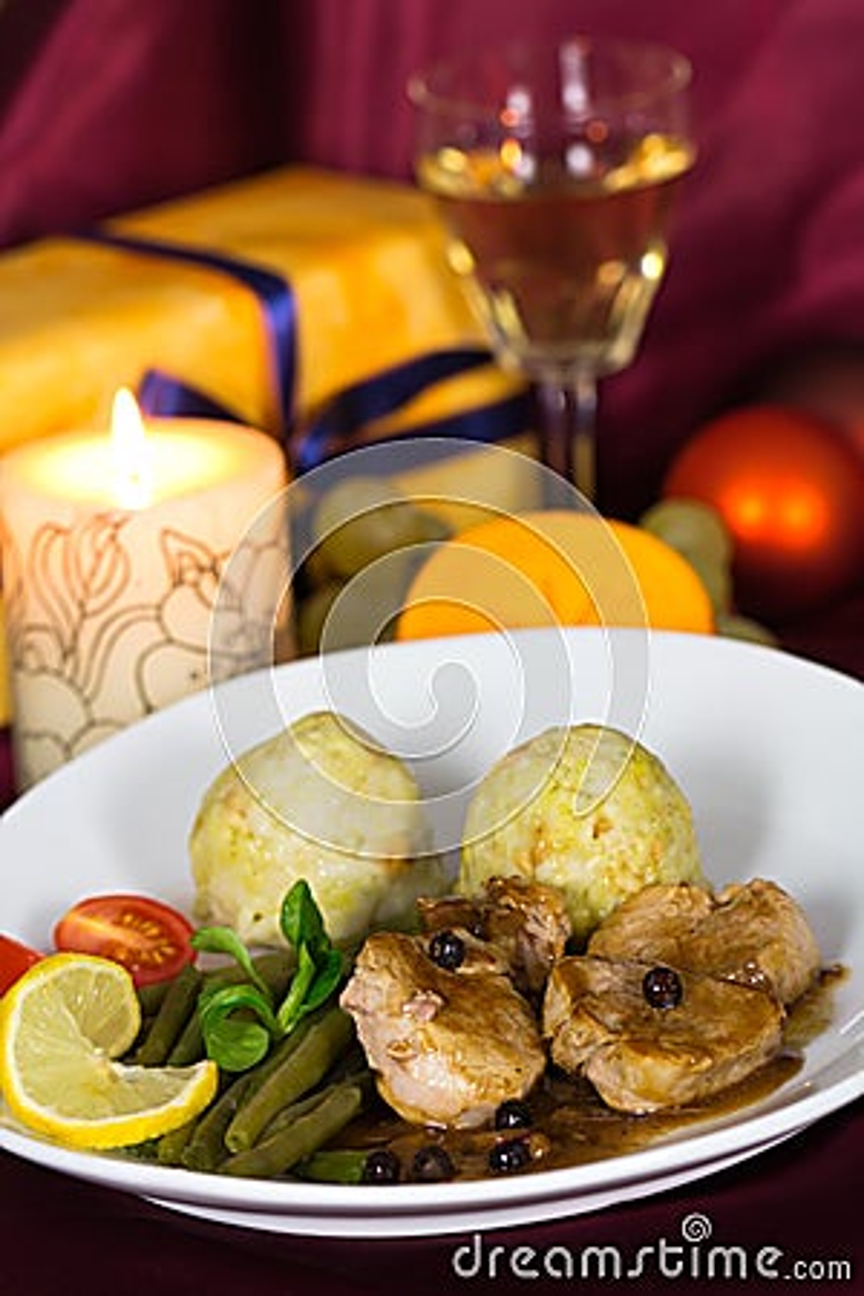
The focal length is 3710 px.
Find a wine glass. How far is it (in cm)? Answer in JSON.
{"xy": [560, 208], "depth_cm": 111.5}
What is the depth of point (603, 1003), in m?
0.785
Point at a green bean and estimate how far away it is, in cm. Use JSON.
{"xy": [292, 1075], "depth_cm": 79.9}
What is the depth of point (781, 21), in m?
1.215
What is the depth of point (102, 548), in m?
1.001
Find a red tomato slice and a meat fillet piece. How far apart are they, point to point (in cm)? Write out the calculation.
Red tomato slice: at (128, 934), depth ≈ 86.2 cm
Meat fillet piece: at (655, 1035), depth ≈ 77.7 cm
Gap across the image ≈ 11.8 cm
Depth gap = 86.2 - 77.7 = 8.5 cm
Straight-line distance = √(gap across the image² + depth gap²) = √(11.8² + 8.5²) = 14.5 cm
